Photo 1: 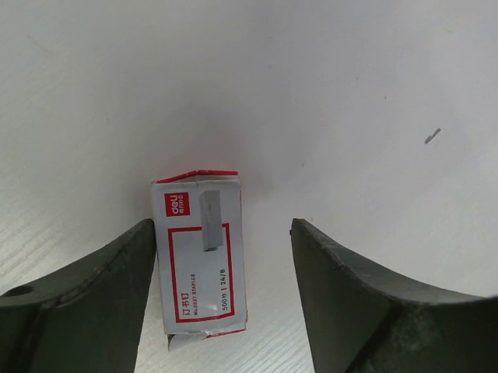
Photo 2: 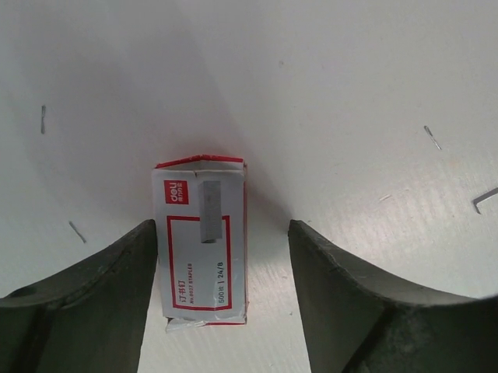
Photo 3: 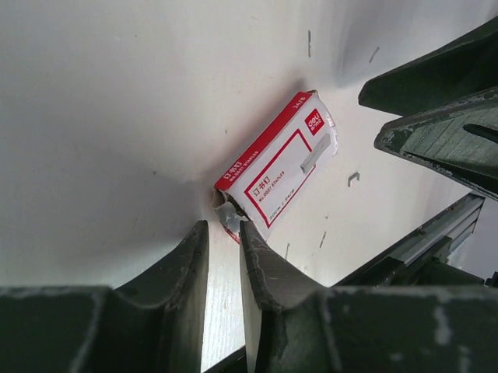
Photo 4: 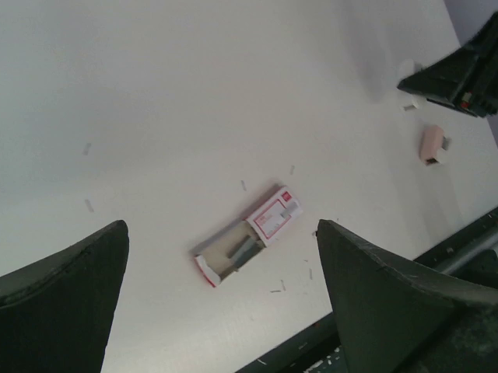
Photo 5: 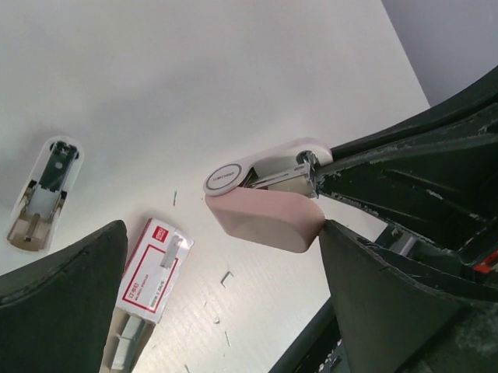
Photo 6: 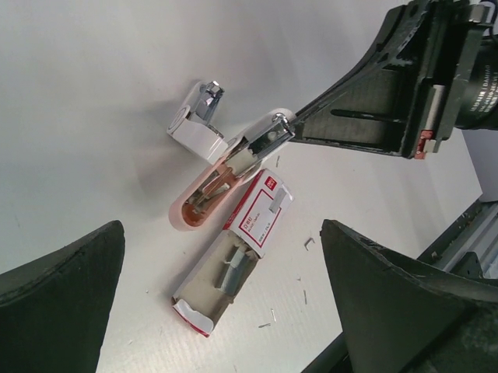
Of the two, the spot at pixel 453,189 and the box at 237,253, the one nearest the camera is the box at 237,253.
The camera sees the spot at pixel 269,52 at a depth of 343mm.
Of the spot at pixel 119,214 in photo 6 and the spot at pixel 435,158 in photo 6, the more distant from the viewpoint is the spot at pixel 435,158 in photo 6.
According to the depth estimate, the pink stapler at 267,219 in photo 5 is 146mm from the camera.
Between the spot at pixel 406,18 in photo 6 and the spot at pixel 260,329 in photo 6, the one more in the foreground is the spot at pixel 406,18 in photo 6.
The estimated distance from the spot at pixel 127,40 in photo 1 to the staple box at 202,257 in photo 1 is 97mm.
